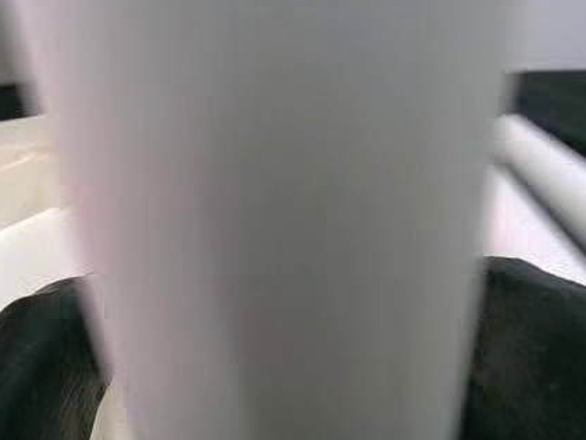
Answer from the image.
the surface at 59,404 depth value - 6.5 cm
distance from camera to the surface at 10,339 - 6.5 cm
the surface at 242,146 camera range - 5.3 cm
3D distance between the surface at 242,146 and the surface at 75,426 - 4.3 cm
the surface at 27,358 camera distance - 6.2 cm
range the surface at 46,298 to the surface at 59,404 - 1.7 cm
distance from camera to the surface at 497,298 - 7.7 cm
